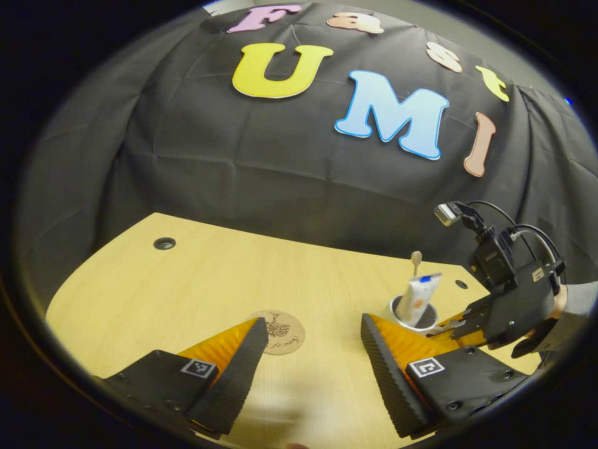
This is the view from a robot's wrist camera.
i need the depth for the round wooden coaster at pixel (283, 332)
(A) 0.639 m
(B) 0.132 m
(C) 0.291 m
(C) 0.291 m

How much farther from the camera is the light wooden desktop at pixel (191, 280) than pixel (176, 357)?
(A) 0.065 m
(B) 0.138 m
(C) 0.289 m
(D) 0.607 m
(C) 0.289 m

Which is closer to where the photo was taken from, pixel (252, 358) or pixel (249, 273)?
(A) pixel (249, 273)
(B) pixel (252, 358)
(B) pixel (252, 358)

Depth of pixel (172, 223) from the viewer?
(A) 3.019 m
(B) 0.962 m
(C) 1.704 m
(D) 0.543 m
(D) 0.543 m

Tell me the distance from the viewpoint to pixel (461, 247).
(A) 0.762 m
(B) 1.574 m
(A) 0.762 m

